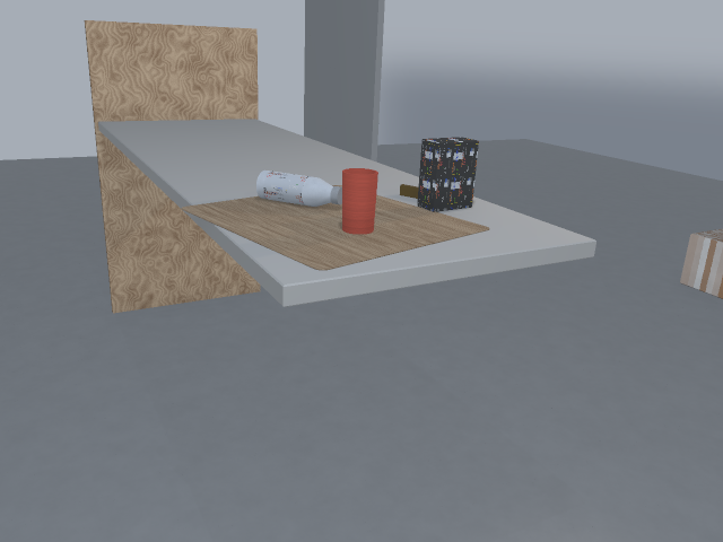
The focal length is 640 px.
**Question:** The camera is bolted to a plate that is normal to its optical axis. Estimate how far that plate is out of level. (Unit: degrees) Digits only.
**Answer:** 70

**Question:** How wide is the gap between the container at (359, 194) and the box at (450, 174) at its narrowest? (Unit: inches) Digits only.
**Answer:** 6.1

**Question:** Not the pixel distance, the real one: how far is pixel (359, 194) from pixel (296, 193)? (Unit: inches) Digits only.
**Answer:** 7.3

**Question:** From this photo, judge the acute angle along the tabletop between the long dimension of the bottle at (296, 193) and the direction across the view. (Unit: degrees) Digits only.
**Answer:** 25

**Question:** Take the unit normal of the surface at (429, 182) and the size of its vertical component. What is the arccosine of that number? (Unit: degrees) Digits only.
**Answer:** 90

